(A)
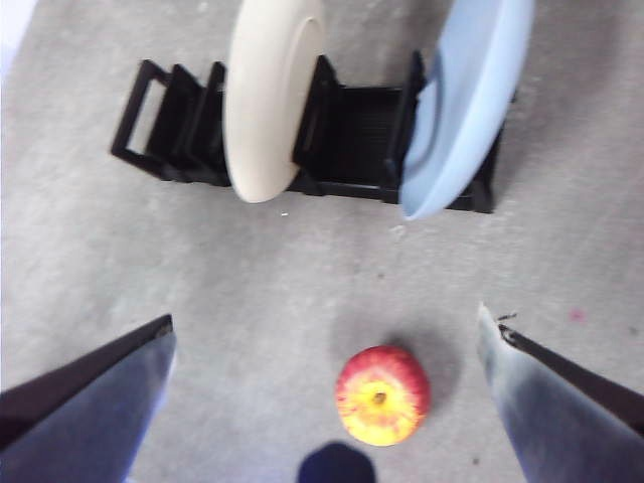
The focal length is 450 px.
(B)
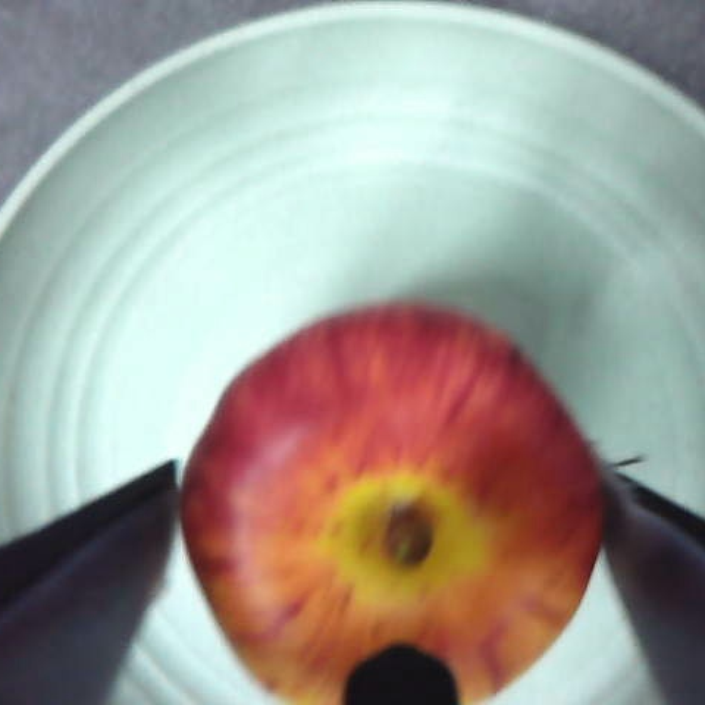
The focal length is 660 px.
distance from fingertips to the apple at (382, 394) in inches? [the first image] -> roughly 8.5 in
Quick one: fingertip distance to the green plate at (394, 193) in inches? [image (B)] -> roughly 2.8 in
